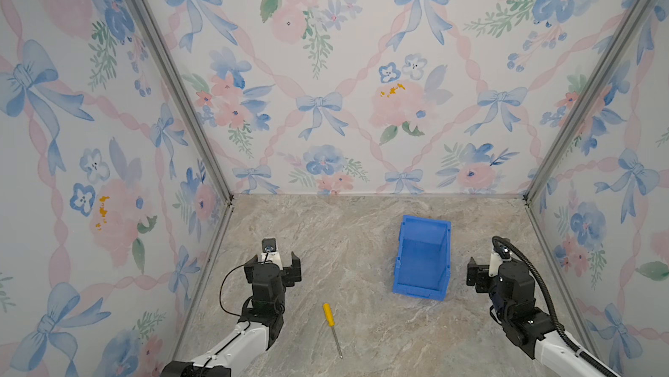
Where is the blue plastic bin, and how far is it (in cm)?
(424, 250), 106.4 cm
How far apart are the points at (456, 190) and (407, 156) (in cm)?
26.7
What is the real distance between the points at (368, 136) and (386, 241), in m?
0.362
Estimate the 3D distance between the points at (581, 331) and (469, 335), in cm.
33.2
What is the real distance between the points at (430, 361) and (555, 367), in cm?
35.4
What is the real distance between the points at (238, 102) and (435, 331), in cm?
89.8
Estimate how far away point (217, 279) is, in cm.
100.6
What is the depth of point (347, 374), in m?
0.828
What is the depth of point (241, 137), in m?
1.068
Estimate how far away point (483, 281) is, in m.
0.755
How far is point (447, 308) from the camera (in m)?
0.943
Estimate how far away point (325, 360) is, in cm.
85.1
